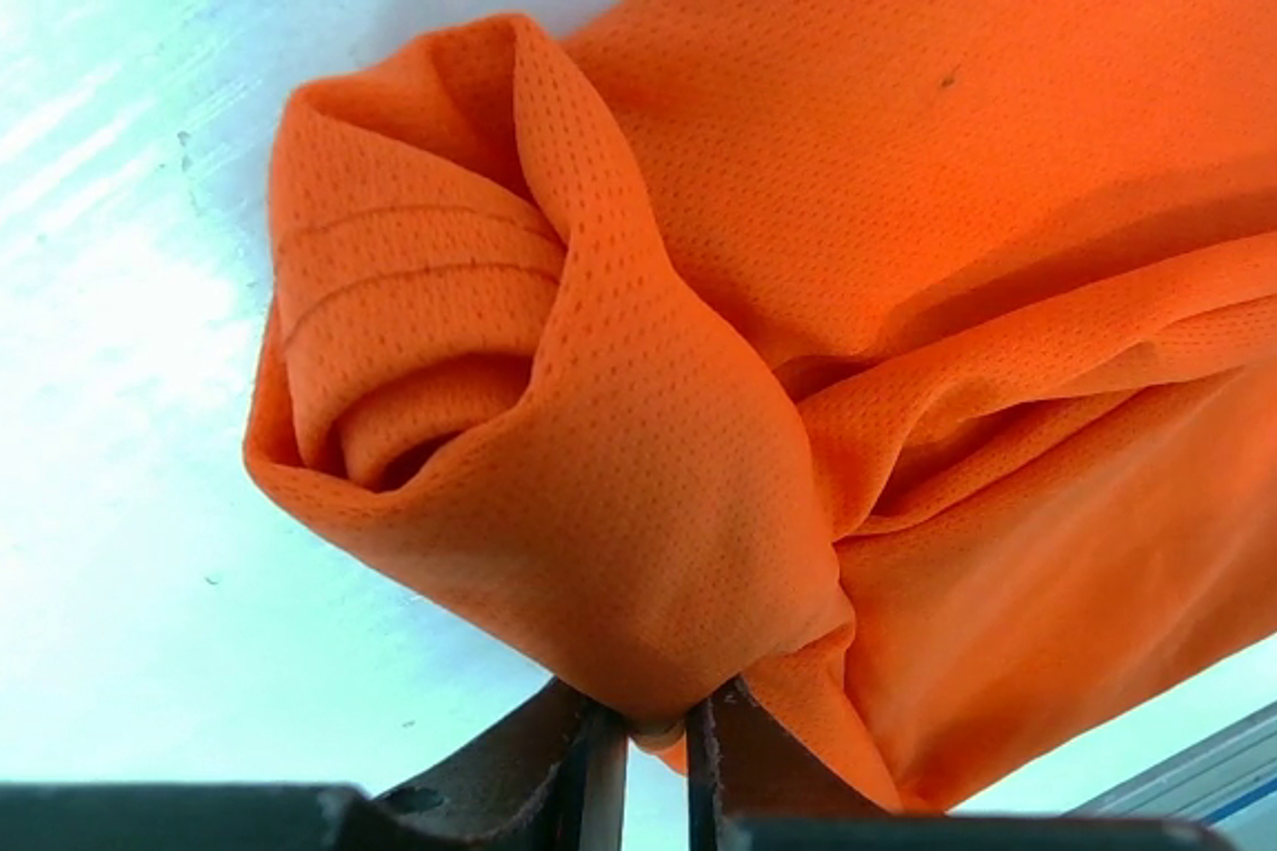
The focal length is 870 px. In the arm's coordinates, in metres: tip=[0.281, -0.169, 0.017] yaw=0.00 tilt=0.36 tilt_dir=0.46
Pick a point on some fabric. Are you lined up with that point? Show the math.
Fabric: pixel (913, 365)
Where the gripper would land: (644, 597)
Offset right in the picture ≈ 0.040 m
Offset up in the picture ≈ 0.047 m
Picture right, in the arm's axes = (cos(yaw), sin(yaw)) = (cos(0.00), sin(0.00)) = (1.000, 0.000)
Picture up, in the arm's axes = (-sin(yaw), cos(yaw)) = (0.000, 1.000)
Move = offset right × picture right + offset up × picture up = 0.040 × (1.000, 0.000) + 0.047 × (0.000, 1.000) = (0.040, 0.047) m
Goal = tip + move = (0.281, -0.169) + (0.040, 0.047) = (0.321, -0.122) m
Length of the move = √(0.040² + 0.047²) = 0.062 m
Lined up (within 0.02 m)? 0.062 ≥ 0.02, so no
